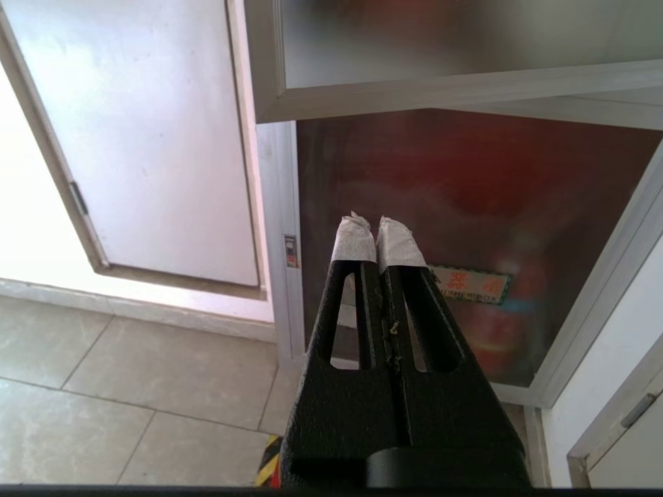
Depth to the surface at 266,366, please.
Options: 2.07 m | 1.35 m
1.35 m
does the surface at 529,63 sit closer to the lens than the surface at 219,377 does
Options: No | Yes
Yes
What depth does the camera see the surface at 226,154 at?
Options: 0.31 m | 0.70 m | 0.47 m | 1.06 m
1.06 m
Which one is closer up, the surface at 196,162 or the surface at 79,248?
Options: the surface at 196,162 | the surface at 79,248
the surface at 196,162
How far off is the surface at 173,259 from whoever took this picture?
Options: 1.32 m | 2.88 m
1.32 m
